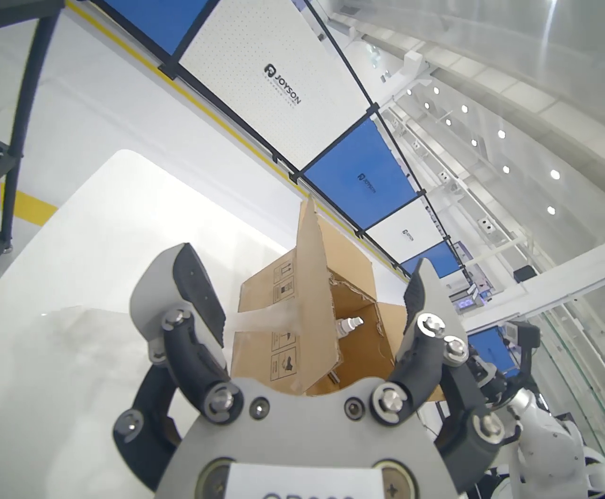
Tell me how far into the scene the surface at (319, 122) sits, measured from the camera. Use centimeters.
~221.0 centimeters
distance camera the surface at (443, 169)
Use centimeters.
~642.5 centimeters
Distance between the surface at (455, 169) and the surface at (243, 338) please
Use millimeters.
~7952 millimeters
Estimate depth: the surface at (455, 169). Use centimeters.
~647.3 centimeters
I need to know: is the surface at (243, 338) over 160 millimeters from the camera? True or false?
true
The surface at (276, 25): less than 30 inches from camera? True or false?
false
